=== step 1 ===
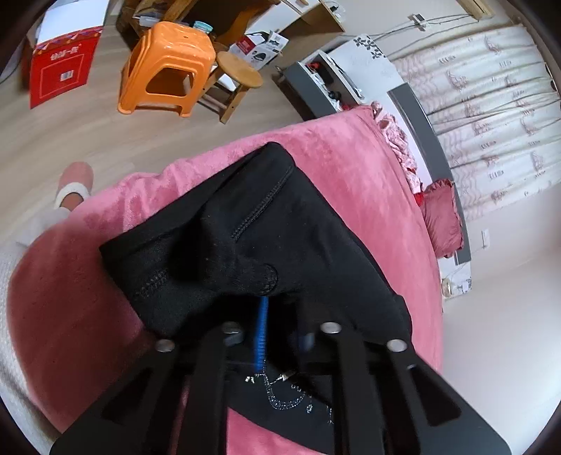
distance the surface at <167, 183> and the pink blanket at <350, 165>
About 0.380 metres.
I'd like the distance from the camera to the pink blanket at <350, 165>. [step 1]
About 0.424 metres.
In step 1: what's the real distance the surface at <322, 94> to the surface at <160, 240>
About 1.570 metres.
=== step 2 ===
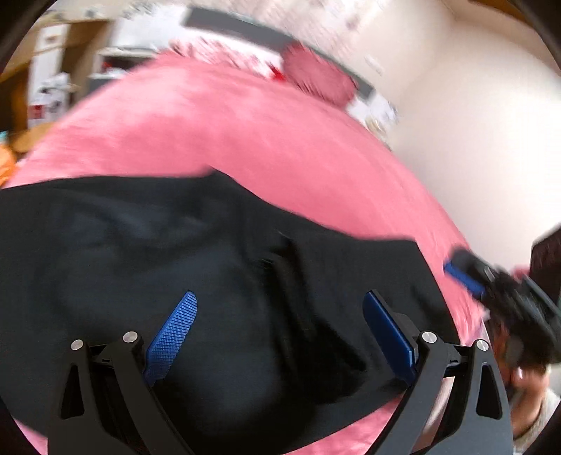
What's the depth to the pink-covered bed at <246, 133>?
About 0.372 metres.
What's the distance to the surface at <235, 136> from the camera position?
About 0.347 metres.
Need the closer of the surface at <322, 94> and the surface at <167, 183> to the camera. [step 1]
The surface at <167, 183>.
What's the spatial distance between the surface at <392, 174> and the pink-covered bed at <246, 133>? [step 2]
About 0.621 metres.
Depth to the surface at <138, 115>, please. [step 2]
About 0.277 metres.
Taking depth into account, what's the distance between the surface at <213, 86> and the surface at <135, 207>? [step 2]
About 0.556 metres.
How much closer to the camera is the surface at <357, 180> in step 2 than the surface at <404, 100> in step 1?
0.744 metres.
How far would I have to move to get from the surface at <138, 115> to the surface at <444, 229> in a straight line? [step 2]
About 0.996 metres.
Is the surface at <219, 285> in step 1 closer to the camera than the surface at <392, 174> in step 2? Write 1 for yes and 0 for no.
1
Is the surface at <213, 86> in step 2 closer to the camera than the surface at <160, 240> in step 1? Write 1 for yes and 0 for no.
0
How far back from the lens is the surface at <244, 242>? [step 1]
About 0.143 metres.
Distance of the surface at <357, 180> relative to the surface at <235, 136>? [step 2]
About 0.305 metres.
